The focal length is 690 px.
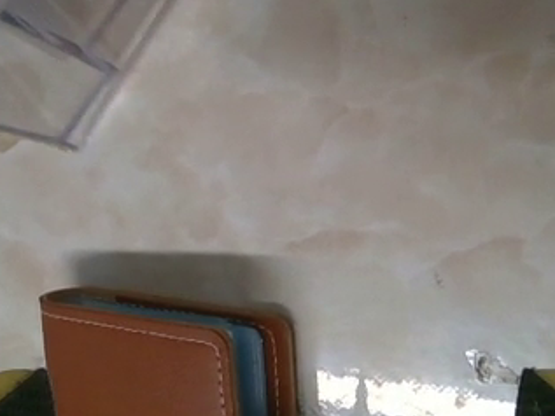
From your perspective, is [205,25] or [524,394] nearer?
[524,394]

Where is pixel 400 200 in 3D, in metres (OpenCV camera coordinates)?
(0.028, -0.002, 0.160)

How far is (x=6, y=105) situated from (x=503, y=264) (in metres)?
0.158

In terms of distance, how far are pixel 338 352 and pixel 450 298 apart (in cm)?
3.4

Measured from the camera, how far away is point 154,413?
0.603 feet

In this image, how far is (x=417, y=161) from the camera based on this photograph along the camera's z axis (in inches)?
6.16

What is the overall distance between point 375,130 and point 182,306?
0.249ft

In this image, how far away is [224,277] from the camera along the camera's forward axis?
18.9 centimetres

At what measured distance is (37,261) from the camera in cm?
22.5

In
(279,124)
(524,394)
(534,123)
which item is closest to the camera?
(524,394)

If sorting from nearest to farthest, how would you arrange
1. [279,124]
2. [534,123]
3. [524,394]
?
[524,394] < [534,123] < [279,124]

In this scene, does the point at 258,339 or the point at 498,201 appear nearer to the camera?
the point at 498,201

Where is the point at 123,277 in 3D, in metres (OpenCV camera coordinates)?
(-0.046, 0.020, 0.208)

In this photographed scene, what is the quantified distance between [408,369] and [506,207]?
0.154 ft

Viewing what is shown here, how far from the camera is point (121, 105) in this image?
7.68 inches

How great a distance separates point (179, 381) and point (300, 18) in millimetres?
95

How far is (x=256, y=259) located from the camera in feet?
0.601

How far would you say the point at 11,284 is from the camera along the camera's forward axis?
0.233 m

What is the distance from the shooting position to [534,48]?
139 millimetres

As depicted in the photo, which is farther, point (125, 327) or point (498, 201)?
point (125, 327)

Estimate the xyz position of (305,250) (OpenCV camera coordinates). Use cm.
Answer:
(0.7, 1.0, 17.5)

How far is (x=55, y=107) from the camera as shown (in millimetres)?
208
